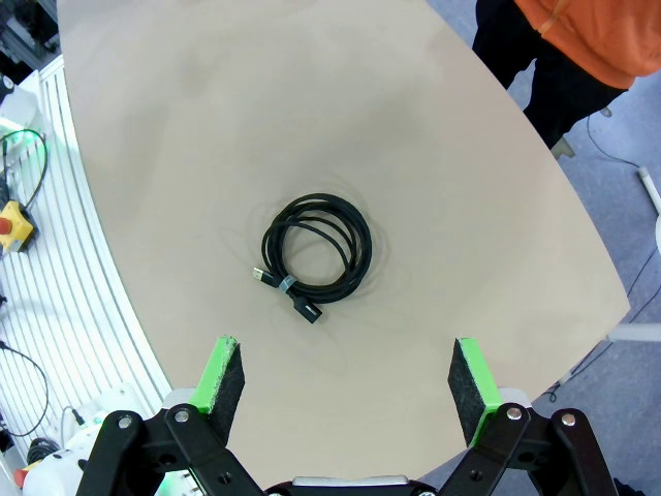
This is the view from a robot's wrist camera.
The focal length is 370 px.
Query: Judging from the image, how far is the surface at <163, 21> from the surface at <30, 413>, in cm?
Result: 81.6 cm
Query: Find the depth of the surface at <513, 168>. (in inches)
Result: 18.2 in
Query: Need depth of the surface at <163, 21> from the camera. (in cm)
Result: 51.9 cm
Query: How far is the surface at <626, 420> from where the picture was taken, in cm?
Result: 118.4 cm
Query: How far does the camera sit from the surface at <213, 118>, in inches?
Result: 19.0 in
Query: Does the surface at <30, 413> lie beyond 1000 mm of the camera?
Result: no
